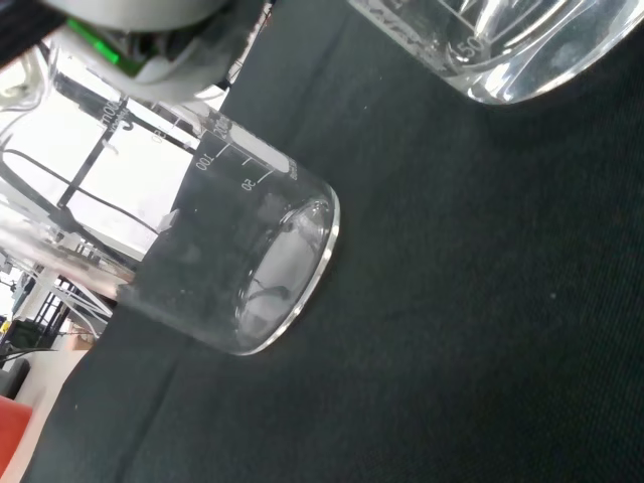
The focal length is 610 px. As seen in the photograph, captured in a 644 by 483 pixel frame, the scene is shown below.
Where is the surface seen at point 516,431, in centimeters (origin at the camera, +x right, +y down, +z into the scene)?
(2.9, 2.8, 9.3)

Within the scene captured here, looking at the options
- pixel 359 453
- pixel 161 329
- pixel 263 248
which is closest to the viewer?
pixel 359 453

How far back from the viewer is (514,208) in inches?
4.73

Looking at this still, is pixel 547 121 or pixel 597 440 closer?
pixel 597 440

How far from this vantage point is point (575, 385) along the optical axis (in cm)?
8.8

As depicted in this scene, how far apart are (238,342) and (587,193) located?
0.12 metres

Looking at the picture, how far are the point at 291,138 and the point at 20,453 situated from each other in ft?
1.30

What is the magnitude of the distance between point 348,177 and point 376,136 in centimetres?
1.6

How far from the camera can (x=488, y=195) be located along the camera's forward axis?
130 millimetres

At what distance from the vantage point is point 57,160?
0.15 meters

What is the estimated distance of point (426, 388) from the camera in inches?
4.52

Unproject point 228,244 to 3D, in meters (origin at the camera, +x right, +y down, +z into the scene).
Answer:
(-0.027, 0.001, 0.175)

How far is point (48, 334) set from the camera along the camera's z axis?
8.060 ft

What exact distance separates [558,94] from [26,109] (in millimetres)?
118

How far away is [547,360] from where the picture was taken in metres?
0.09

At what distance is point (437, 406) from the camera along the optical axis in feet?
0.36

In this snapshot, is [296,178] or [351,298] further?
[296,178]

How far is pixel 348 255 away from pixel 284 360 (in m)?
0.04

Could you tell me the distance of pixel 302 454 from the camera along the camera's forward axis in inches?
5.48

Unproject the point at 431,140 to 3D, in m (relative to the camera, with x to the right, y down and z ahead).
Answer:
(0.029, -0.027, 0.165)

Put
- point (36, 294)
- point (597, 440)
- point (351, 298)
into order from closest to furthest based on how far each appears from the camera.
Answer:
point (597, 440), point (351, 298), point (36, 294)

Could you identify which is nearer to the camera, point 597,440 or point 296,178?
point 597,440
